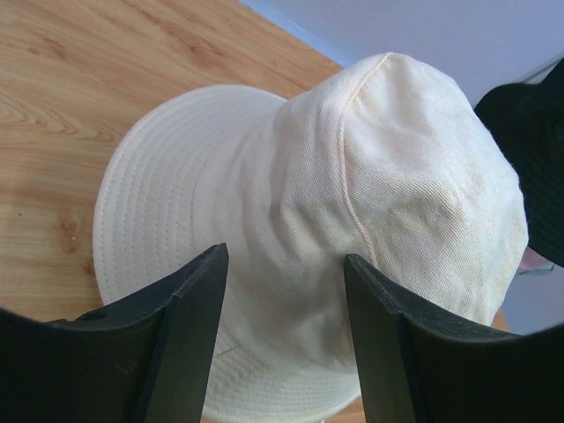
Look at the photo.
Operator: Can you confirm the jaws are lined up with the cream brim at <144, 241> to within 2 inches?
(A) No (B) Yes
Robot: A
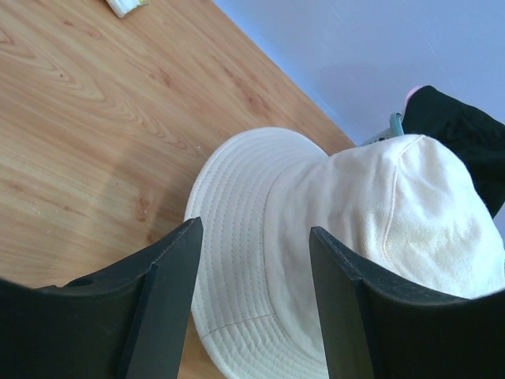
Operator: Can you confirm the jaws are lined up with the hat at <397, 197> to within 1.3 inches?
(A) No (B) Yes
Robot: A
